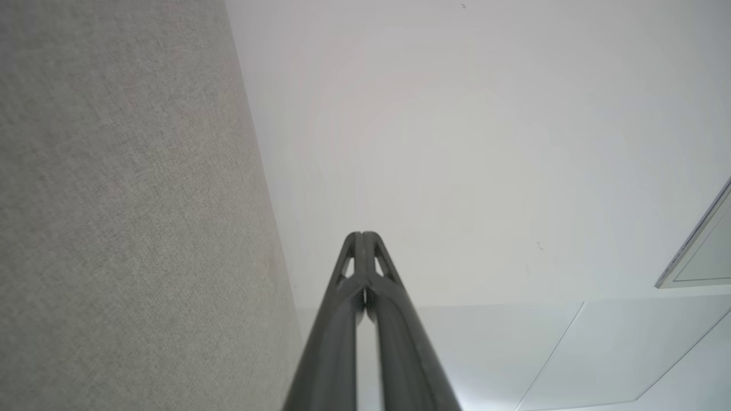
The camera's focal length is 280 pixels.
[request] Which sits closer to the camera, point (121, 137) or point (263, 385), in this frame?
[reply] point (121, 137)
[request] what depth is point (143, 66) at
[reply] approx. 17.3 cm
[request] Compared to point (93, 269), how much farther from the lens is point (206, 108)?
[reply] approx. 10.0 cm
